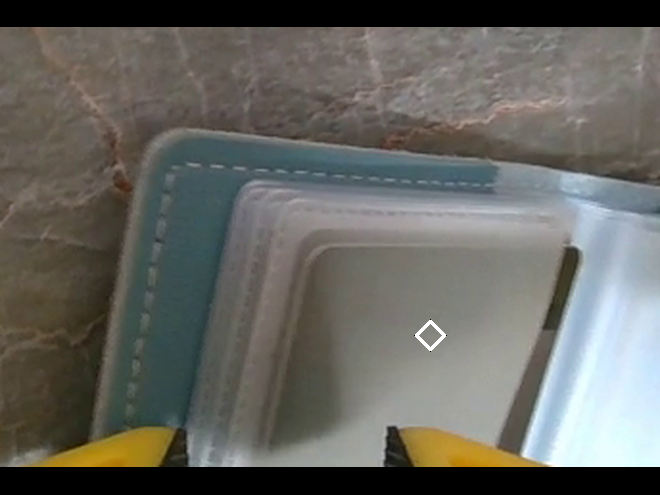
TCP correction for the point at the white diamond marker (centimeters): 2.0 to the right and 0.8 up
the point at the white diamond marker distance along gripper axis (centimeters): 1.5
